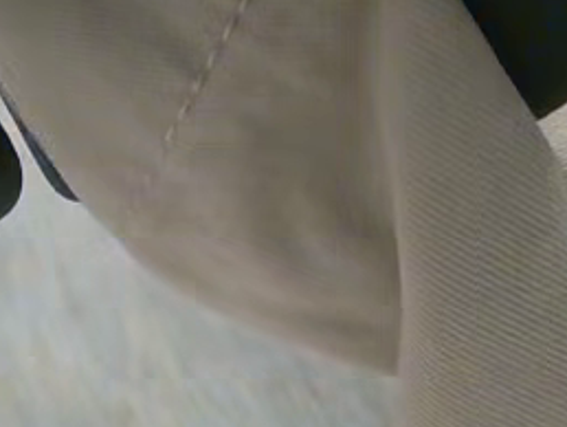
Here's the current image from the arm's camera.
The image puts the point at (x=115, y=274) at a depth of 602 mm.
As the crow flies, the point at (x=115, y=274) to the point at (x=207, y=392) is 105 mm.
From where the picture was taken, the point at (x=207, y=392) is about 592 mm away.
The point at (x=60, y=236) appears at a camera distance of 603 mm.
